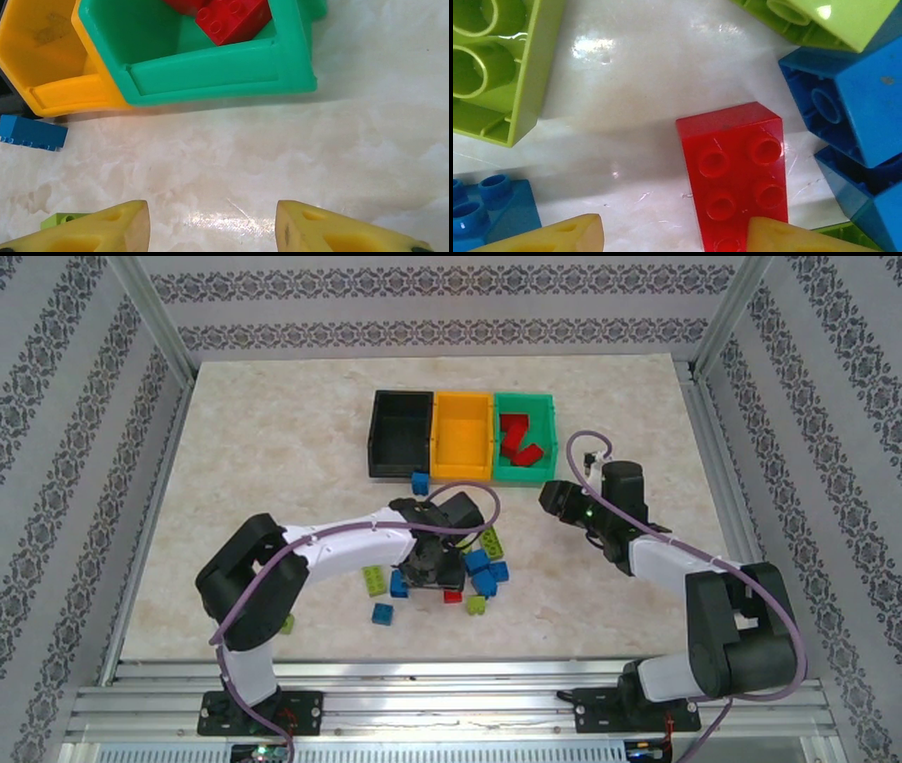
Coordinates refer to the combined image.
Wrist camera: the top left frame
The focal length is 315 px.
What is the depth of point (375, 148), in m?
0.14
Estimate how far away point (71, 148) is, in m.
0.28
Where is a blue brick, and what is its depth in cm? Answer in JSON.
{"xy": [31, 133], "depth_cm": 27.2}
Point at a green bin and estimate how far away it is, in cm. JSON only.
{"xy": [219, 75], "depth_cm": 16.1}
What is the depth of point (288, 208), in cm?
8.2
